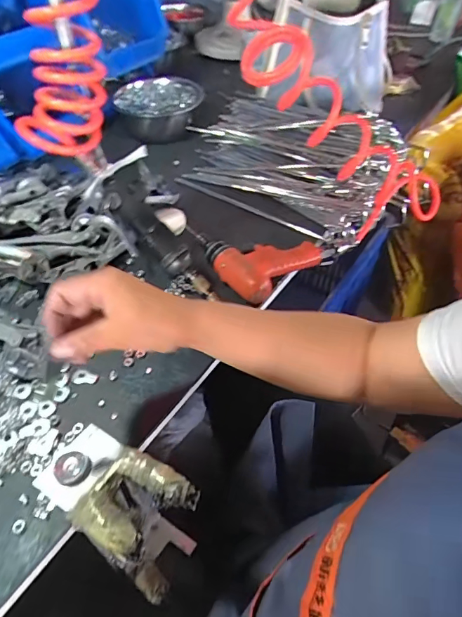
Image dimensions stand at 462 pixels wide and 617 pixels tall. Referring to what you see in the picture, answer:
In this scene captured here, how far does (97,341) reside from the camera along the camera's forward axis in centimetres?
34.5

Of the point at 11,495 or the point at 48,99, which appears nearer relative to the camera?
the point at 11,495

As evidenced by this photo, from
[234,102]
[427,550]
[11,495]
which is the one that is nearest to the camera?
[427,550]

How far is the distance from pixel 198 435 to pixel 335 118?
726mm

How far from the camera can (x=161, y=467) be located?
15.17 inches

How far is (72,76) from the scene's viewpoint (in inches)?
18.07

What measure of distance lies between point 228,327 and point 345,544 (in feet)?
0.609

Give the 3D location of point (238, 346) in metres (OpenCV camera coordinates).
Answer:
(0.007, 0.034, 0.387)

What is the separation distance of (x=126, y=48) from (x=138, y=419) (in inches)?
32.15

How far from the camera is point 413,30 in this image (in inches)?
48.88

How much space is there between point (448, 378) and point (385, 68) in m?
0.789

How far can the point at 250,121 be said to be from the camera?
0.832 m

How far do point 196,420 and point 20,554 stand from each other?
2.175ft

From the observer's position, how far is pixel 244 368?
0.417 meters

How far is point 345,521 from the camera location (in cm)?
32.2

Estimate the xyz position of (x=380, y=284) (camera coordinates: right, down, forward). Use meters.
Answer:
(0.495, -0.080, 1.426)

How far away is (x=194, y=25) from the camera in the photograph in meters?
1.211

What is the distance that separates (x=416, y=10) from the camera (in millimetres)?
1202

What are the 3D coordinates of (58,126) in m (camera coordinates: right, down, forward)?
(-0.198, -0.208, 0.494)

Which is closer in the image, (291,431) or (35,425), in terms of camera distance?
(35,425)

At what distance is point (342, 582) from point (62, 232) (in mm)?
519

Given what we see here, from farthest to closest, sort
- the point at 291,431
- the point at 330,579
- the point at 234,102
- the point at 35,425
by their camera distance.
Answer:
the point at 234,102 → the point at 291,431 → the point at 35,425 → the point at 330,579
